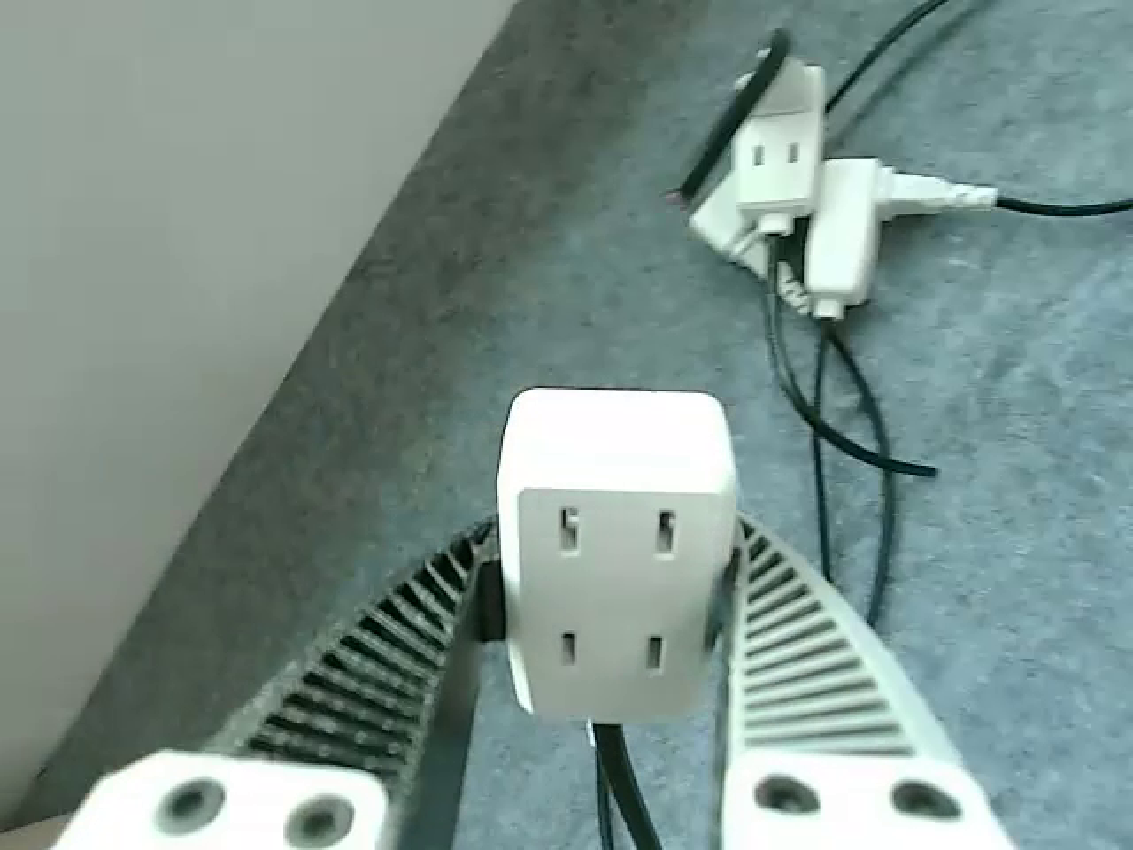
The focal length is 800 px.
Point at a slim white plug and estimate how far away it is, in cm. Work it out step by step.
Pixel: (615, 486)
Edges: (501, 556), (730, 556)
Size in the image = 730 - 501 = 229 px
Physical size ≈ 3.2 cm
Distance = focal length * physical size / size in the image = 800 * 3.2 / 229 = 11.2 cm
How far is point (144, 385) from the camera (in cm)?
41.2
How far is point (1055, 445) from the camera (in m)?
0.271
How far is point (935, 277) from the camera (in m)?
0.294
